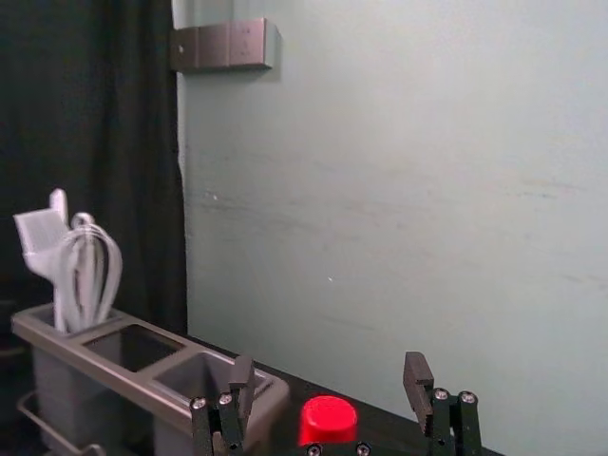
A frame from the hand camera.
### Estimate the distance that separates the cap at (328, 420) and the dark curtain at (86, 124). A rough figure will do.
33 in.

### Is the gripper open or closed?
Open

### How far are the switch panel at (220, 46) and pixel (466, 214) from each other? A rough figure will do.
24 in.

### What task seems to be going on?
Possibly picking up a red-topped object

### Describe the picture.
A black gripper is positioned around a red-topped object, beside a grey compartmented holder containing a white brush-like item and a coiled white cable, with a pale wall, a grey switch panel and a dark curtain behind.

